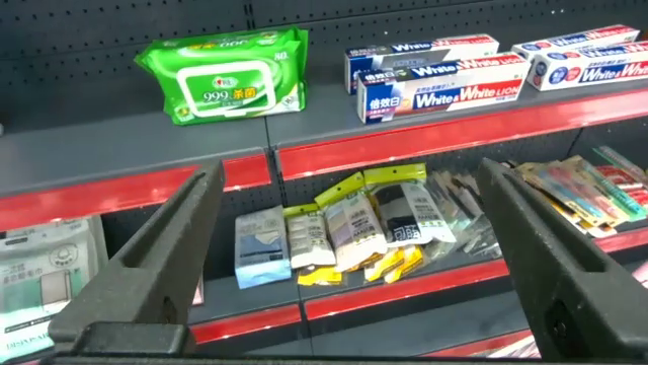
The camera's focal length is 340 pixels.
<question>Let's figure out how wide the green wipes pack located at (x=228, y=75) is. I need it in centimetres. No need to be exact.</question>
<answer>Around 11cm, I'd say.</answer>
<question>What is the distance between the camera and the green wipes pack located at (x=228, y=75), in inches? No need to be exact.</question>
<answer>Close to 16in.</answer>
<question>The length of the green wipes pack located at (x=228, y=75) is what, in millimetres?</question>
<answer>Estimated 184mm.</answer>
